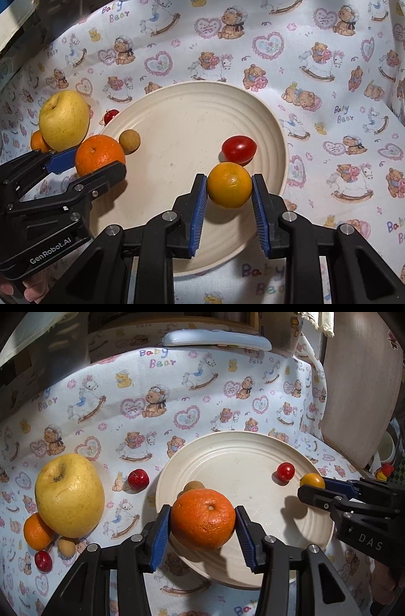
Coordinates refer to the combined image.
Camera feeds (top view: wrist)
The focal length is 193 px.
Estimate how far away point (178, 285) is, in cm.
10.3
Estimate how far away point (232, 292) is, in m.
0.10
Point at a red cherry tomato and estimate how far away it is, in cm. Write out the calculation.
Pixel: (239, 149)
Opposite edges: (221, 147), (255, 153)
Span in pixels = sqrt((255 - 221)^2 + (153 - 147)^2) = 35 px
Physical span: about 2.8 cm
Distance = focal length * physical span / span in pixels = 193 * 2.8 / 35 = 15.4 cm
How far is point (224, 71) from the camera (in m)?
0.23
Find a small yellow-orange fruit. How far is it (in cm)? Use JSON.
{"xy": [228, 185], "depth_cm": 10.6}
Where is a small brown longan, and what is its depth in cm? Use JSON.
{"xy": [129, 140], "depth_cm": 18.0}
